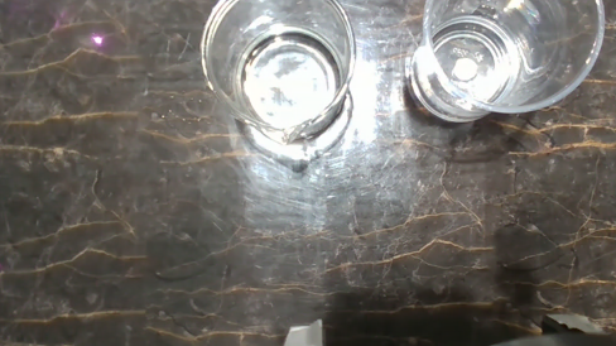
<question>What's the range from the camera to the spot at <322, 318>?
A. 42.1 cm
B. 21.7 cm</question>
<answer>A</answer>
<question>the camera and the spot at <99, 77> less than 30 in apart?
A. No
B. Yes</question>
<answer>B</answer>
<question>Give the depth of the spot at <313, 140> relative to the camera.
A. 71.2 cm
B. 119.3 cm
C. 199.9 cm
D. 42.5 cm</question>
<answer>D</answer>
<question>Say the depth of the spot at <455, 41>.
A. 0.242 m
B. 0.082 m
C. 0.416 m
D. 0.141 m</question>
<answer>C</answer>
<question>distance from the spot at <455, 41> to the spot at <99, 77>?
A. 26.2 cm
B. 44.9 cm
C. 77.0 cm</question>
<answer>A</answer>
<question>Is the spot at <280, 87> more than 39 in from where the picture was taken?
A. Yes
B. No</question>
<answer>B</answer>
